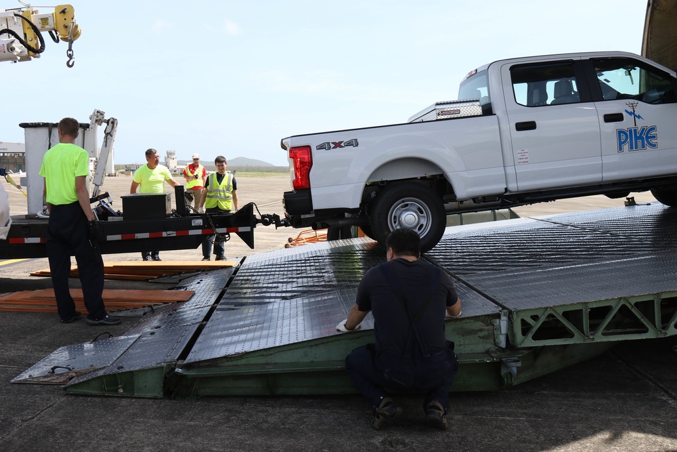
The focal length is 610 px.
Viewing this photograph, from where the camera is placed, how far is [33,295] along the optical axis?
668 cm

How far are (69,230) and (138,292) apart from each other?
1.29m

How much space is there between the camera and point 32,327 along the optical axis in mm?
5938

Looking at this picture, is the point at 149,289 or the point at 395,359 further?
the point at 149,289

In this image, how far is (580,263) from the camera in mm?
5254

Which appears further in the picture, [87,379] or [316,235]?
[316,235]

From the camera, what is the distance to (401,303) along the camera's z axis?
3539 mm

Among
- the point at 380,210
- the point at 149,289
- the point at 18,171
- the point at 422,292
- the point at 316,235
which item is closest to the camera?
the point at 422,292

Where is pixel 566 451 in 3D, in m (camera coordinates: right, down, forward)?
(1.22, 1.21, 3.30)

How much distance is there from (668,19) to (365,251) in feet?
18.8

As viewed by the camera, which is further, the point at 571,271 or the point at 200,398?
the point at 571,271

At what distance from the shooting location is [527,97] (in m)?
6.30

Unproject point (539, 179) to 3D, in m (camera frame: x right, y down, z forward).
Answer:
(2.03, -0.47, 6.21)

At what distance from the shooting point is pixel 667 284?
4156mm

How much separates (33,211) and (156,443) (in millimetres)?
5099

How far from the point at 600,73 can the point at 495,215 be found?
4.41m

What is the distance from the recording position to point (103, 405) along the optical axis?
13.0 ft

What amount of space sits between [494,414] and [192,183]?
805 centimetres

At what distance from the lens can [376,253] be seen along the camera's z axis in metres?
6.70

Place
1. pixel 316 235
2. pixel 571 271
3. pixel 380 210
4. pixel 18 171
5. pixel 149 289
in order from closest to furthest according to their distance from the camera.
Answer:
pixel 571 271 < pixel 380 210 < pixel 149 289 < pixel 316 235 < pixel 18 171

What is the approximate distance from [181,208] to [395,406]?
14.4ft

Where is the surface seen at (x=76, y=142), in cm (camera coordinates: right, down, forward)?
(-318, -101, 746)

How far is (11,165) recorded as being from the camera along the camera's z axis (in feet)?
101
